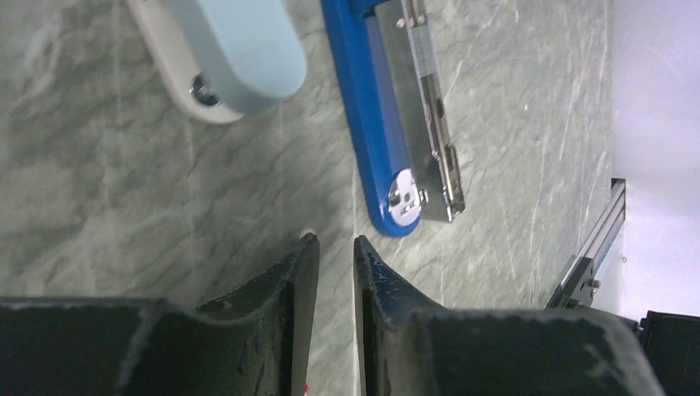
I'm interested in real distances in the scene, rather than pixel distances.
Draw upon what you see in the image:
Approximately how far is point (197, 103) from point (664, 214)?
66.9 centimetres

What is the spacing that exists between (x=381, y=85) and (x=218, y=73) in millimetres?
86

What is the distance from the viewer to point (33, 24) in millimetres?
88

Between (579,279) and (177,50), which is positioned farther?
(579,279)

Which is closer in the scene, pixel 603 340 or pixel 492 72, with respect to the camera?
pixel 603 340

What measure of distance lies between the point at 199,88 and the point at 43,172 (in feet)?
0.152

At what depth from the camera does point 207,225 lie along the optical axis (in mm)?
123

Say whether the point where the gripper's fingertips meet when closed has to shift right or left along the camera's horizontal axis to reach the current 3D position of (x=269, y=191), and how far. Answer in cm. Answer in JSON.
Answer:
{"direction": "left", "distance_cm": 2.4}

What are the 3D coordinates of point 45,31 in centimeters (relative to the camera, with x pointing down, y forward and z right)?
(-4.3, 8.9, -7.7)

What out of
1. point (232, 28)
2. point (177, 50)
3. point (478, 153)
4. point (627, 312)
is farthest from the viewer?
point (627, 312)

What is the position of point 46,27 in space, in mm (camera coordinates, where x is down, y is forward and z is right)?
(-44, 89, -76)

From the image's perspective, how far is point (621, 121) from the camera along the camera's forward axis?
1.655 feet

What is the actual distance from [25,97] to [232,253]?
7.2cm

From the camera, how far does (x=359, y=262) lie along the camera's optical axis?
0.113 metres

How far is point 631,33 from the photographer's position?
0.454 m

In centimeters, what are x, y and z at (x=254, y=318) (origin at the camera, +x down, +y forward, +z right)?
(2.2, 6.5, -1.7)

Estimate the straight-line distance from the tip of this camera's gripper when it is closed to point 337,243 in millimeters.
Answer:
14

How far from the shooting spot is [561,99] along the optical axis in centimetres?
33.1

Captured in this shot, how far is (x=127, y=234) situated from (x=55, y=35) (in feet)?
0.183

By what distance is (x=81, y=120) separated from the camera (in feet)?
0.315

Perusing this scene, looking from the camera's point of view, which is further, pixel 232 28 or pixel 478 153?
pixel 478 153

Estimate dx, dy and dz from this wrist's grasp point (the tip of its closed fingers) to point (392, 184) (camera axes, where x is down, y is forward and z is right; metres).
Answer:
(-0.025, 0.019, 0.027)

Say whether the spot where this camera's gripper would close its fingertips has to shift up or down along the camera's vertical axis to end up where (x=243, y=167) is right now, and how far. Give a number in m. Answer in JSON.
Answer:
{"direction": "up", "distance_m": 0.029}

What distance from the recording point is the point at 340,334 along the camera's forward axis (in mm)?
171

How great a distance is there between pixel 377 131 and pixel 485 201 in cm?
13.1

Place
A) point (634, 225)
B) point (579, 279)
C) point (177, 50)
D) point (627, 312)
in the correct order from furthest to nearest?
point (627, 312) > point (634, 225) > point (579, 279) > point (177, 50)

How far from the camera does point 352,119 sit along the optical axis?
0.157 meters
